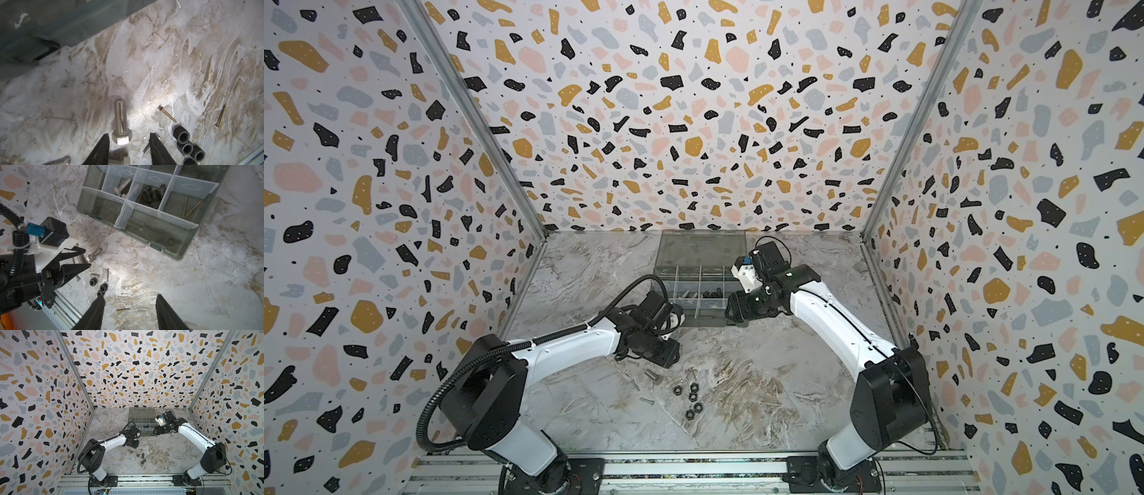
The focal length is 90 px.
Q1. Please report the distance between the lens and the point at (198, 152). In centimetres, please.
A1. 15.3

Q2. What's the straight distance from the point at (151, 53) over to the hex-head steel bolt at (121, 122)? In centimetres, please.
A2. 9.6

Q3. Is the hex-head steel bolt at (121, 122) less than 5.2 cm from the camera?
A3. No.

Q4. Tell me how far it is between the point at (61, 114) and the point at (63, 132). In centimetres, please.
A4. 2.4

Q5. does the point at (61, 114) sit closer to the lens than the point at (147, 150) does
A5. Yes.

Q6. What's the depth to the point at (63, 132)? In centimetres, please.
A6. 12.3

